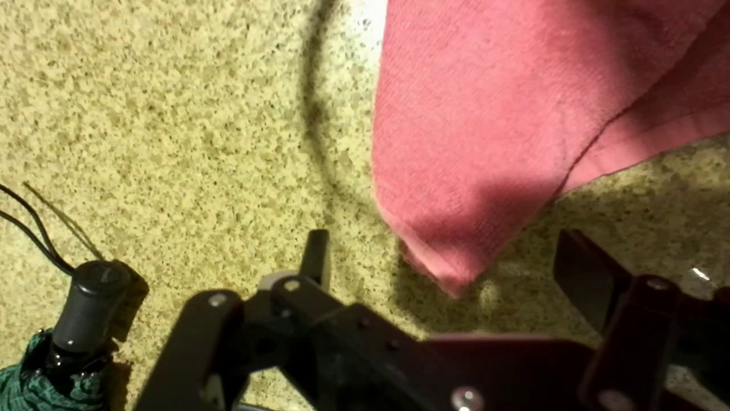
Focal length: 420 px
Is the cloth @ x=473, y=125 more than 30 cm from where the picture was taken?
no
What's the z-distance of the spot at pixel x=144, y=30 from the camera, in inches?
10.2
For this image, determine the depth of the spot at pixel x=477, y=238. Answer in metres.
0.222
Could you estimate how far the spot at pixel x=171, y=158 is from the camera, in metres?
0.276
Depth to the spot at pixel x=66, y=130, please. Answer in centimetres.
29.2
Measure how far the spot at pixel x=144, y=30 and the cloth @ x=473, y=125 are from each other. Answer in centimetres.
20.8
